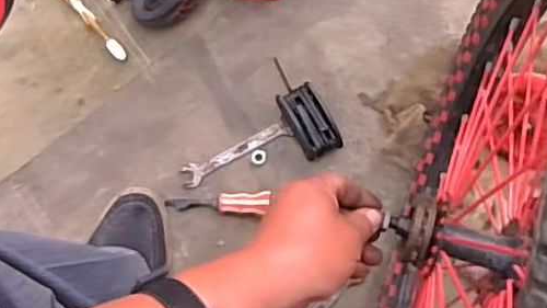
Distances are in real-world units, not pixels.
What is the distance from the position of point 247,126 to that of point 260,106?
29 millimetres

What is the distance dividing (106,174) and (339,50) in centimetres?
32.2

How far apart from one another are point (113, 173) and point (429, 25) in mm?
422

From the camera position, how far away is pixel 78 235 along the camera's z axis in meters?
0.768

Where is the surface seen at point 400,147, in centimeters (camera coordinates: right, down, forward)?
(14.6, -0.9, 75.8)

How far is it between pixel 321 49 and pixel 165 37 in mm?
193

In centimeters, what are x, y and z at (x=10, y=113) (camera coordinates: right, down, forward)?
(-34.2, -5.3, 79.6)

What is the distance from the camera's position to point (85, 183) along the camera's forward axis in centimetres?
77.6

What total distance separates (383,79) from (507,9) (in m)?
0.230

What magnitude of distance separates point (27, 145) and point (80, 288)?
11.83 inches

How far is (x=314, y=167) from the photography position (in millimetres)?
763

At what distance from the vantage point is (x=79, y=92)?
0.782 m

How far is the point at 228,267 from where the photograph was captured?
400mm

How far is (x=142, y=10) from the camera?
29.94 inches

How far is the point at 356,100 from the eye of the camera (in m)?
0.763

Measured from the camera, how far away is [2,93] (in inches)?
31.28

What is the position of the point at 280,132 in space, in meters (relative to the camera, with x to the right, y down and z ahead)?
(0.007, -0.027, 0.764)

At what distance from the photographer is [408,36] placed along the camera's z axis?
766mm
